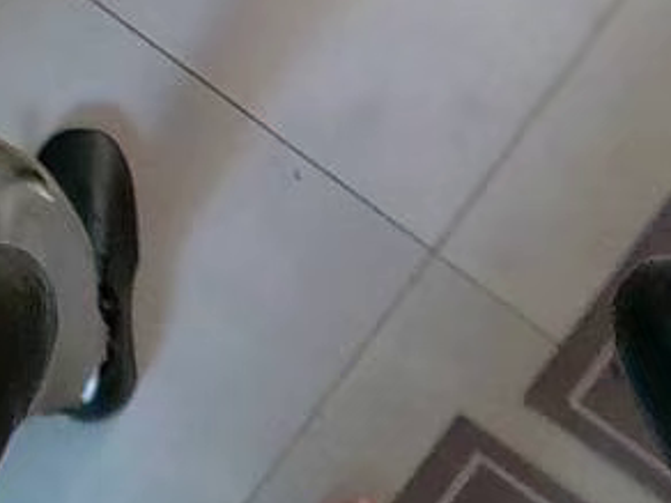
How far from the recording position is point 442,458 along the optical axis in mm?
626

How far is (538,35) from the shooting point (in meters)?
0.598

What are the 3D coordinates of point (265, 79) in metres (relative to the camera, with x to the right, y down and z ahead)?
(-0.046, -0.111, 0.596)

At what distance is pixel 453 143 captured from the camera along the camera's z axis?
609mm

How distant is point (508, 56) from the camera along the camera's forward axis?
599 millimetres

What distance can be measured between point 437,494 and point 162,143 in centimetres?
29.3

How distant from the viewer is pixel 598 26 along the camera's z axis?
23.63 inches

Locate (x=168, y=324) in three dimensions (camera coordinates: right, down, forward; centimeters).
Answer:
(-11.4, 5.0, 62.9)

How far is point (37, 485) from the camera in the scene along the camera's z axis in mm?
643

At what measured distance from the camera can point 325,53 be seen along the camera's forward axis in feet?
1.945

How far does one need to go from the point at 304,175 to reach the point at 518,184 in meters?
0.139

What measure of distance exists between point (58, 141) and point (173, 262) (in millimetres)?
110

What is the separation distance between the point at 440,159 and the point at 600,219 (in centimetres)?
11.2

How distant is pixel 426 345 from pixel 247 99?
0.664 ft

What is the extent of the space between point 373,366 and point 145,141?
21.4 cm

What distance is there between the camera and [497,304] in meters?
0.630

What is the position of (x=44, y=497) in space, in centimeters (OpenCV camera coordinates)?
(-20.2, 17.1, 64.4)

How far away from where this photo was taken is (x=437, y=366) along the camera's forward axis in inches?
25.06
